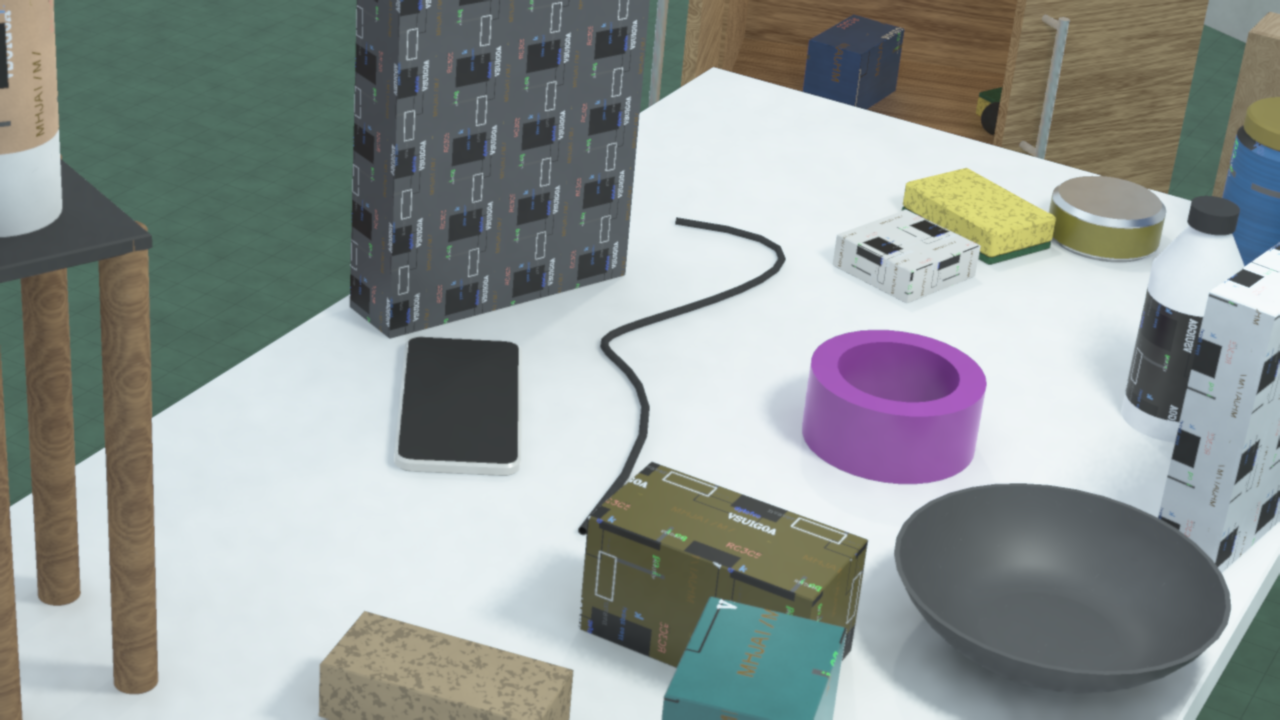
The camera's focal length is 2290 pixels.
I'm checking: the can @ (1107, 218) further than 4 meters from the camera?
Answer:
no
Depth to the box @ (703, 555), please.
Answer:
approximately 1.17 meters
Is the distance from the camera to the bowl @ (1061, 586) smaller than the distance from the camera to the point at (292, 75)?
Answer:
yes
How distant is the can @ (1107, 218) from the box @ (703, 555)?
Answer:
approximately 0.62 meters
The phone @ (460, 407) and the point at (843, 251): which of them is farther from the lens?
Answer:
the point at (843, 251)
